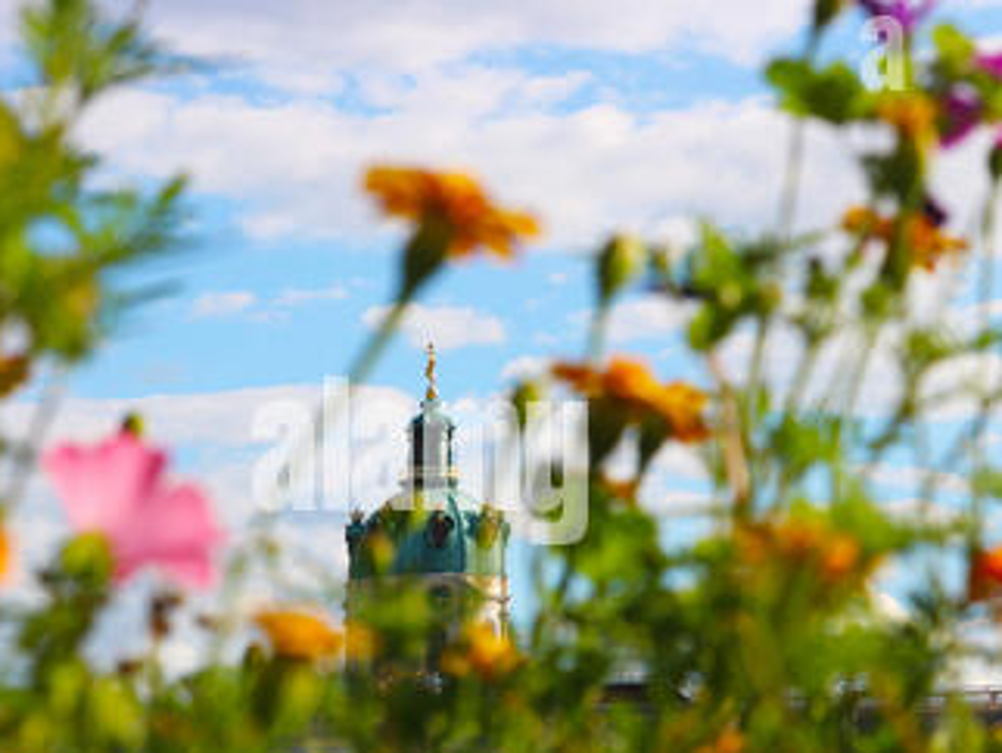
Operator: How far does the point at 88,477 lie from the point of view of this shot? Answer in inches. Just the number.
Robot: 31.2
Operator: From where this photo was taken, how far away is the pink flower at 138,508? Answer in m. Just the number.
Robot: 0.796
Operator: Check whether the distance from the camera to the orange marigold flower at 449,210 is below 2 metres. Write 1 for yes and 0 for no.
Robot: 1
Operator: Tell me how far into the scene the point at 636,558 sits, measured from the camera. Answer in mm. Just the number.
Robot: 982
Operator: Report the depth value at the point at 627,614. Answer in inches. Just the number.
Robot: 38.8
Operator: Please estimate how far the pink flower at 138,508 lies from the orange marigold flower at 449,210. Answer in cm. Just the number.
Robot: 16.7
